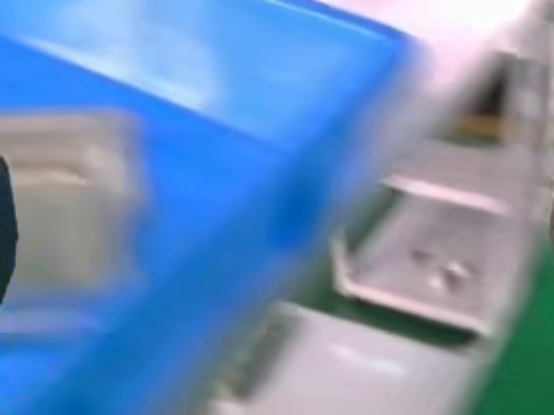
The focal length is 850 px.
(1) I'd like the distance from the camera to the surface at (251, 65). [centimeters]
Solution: 36.0cm
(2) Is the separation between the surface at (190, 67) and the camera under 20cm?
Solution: no
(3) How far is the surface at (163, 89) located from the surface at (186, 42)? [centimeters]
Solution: 2.9cm
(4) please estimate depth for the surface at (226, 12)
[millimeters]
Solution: 356mm
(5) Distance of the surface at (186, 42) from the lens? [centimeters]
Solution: 37.4cm
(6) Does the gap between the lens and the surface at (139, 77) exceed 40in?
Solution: no
